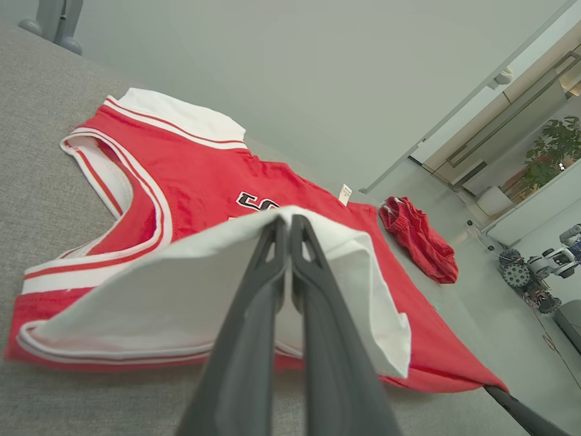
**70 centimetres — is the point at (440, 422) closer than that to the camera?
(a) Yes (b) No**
a

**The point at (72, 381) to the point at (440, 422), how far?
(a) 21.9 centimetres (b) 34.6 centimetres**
b

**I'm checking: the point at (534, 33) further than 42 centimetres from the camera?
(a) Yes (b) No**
a

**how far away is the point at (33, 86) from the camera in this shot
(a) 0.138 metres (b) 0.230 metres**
b

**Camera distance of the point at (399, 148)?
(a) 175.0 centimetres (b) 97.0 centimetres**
b

